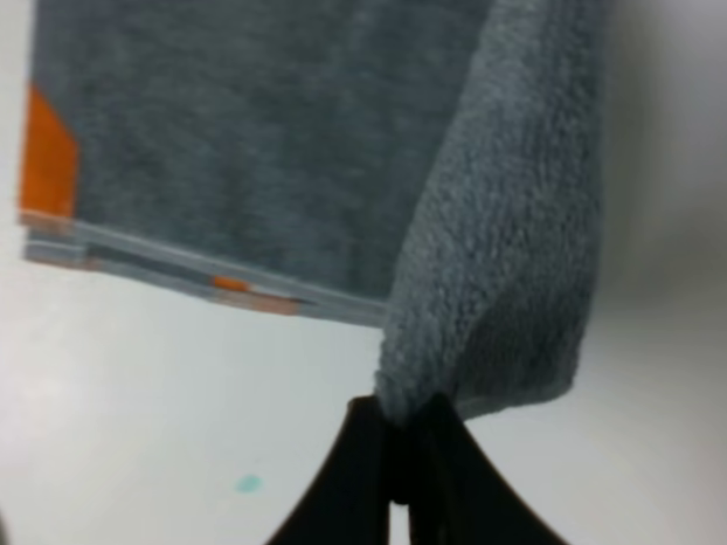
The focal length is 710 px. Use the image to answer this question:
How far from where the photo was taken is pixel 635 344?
0.277m

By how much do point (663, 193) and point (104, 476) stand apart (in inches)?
9.34

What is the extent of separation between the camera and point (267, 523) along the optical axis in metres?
0.274

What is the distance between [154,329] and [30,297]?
0.046m

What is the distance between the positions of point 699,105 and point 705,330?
0.086 m

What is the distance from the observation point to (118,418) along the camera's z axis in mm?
269

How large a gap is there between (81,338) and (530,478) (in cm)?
17.9

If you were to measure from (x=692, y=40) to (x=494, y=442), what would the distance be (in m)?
0.170

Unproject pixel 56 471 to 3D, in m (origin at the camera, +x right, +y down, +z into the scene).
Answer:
(-0.115, 0.075, 0.270)

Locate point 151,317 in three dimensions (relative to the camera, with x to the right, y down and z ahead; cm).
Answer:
(-7.9, 1.7, 26.7)

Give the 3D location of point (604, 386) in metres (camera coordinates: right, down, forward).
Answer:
(0.093, 0.044, 0.277)

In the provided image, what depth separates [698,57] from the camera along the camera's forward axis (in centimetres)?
27.0

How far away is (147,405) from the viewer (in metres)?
0.269

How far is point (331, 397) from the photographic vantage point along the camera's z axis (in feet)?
0.894

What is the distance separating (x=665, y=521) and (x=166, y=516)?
0.635 ft

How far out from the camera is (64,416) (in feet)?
0.881

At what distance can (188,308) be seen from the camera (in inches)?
10.53

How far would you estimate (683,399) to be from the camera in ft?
0.915
